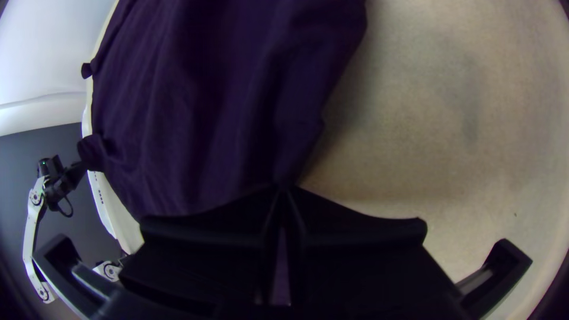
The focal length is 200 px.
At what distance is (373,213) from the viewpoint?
92mm

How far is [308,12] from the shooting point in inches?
3.14

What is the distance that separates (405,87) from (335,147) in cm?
4.5

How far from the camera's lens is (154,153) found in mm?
151

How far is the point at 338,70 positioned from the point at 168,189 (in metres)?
0.165

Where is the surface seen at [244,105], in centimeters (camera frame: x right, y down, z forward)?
(-2.1, -1.6, 10.4)

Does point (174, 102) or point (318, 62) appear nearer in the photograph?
point (318, 62)

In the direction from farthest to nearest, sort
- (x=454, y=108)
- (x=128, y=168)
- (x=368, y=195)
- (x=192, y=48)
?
1. (x=128, y=168)
2. (x=192, y=48)
3. (x=368, y=195)
4. (x=454, y=108)

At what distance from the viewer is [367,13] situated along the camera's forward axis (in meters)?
0.080

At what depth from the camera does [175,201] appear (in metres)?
0.154

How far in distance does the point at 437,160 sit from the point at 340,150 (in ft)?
0.161

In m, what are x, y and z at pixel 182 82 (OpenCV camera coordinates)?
(-0.069, -0.036, 0.121)

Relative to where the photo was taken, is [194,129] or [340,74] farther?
[194,129]

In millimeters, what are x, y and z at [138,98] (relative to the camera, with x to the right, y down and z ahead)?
(-153, -40, 170)

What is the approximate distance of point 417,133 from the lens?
0.078 meters

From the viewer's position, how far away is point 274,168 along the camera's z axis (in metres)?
0.106

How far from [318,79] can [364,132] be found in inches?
1.27

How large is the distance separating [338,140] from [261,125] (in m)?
0.039

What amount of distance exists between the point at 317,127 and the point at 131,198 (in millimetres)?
280

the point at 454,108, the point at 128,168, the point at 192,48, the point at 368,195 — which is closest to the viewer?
the point at 454,108

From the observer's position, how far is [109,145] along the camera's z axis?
22.4 cm

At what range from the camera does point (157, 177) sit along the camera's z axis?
0.522 feet
